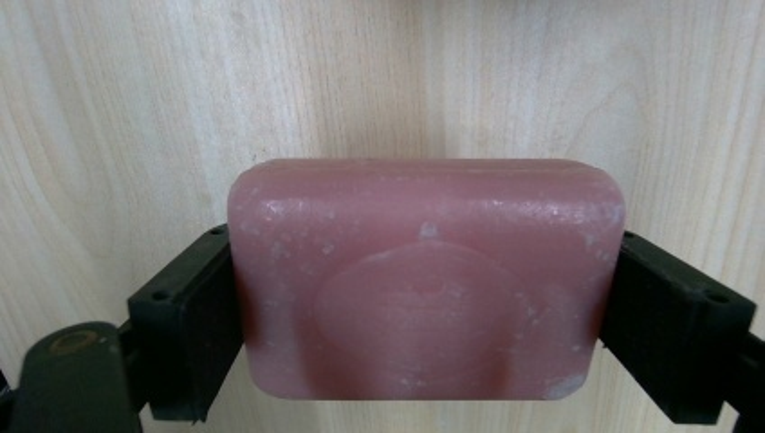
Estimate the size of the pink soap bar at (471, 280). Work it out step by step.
True span ≈ 6.9 cm
Endpoints: (237, 280), (608, 280)
Span in the image = 608 - 237 = 371 px
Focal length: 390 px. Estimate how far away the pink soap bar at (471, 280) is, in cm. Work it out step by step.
Distance = focal length × true span / span in the image = 390 × 6.9 / 371 = 7.3 cm
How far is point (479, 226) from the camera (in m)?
0.067
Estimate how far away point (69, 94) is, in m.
0.132
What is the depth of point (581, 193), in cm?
6.7
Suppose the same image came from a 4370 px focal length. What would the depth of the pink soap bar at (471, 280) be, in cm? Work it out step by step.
Distance = focal length × true span / span in the image = 4370 × 6.9 / 371 = 81.3 cm
